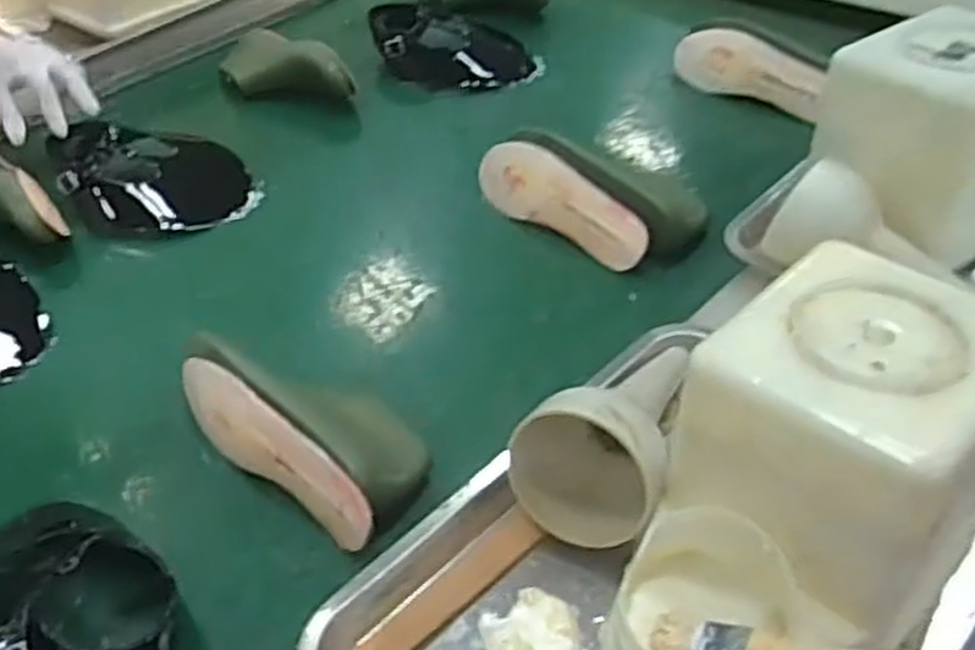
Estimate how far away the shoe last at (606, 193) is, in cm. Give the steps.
Endpoints: (478, 166), (698, 243)
Real size ≈ 23.1 cm
Apparent size = √((698 - 478)² + (243 - 166)²) = 233 px
Focal length ≈ 920 px
Distance from the camera = focal length · real size / apparent size = 920 · 23.1 / 233 = 91.2 cm
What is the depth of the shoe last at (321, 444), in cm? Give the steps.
Endpoints: (190, 343), (405, 510)
Real size ≈ 20.4 cm
Apparent size = √((405 - 190)² + (510 - 343)²) = 272 px
Distance from the camera = focal length · real size / apparent size = 920 · 20.4 / 272 = 69.0 cm
